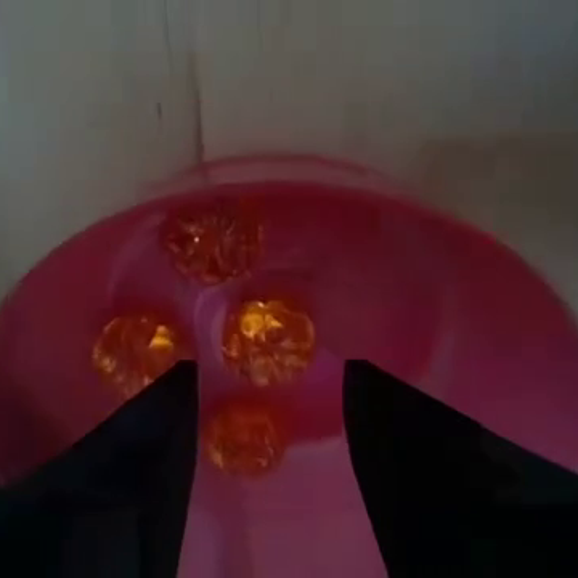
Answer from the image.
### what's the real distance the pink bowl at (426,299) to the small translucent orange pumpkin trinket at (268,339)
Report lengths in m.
0.042 m

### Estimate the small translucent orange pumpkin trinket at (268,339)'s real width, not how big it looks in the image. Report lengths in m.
0.024 m

